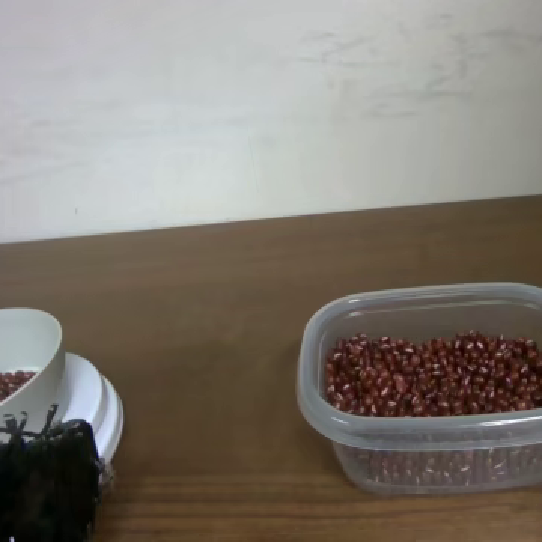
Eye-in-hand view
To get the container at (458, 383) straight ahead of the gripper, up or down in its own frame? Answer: down
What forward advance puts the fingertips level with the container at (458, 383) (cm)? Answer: 15.8
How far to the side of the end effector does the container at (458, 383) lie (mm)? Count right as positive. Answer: 68
